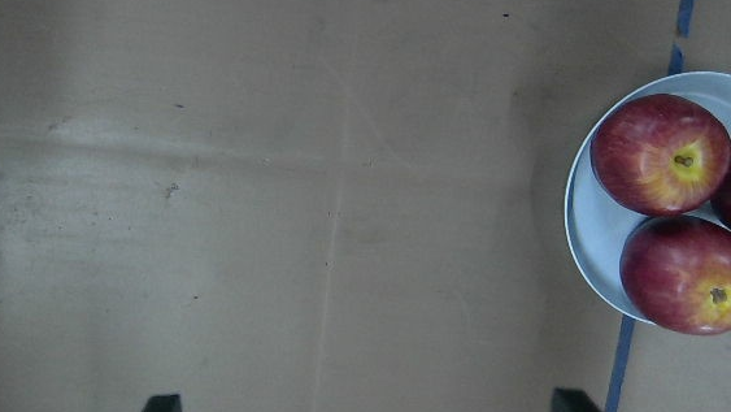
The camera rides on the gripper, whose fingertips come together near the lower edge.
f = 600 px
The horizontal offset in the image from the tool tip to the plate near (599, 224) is 19.5 cm right.
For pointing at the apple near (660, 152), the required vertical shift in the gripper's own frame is up.
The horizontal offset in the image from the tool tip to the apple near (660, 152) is 19.9 cm right.
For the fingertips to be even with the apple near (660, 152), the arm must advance 21.7 cm.
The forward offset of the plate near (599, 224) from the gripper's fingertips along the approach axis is 28.5 cm.
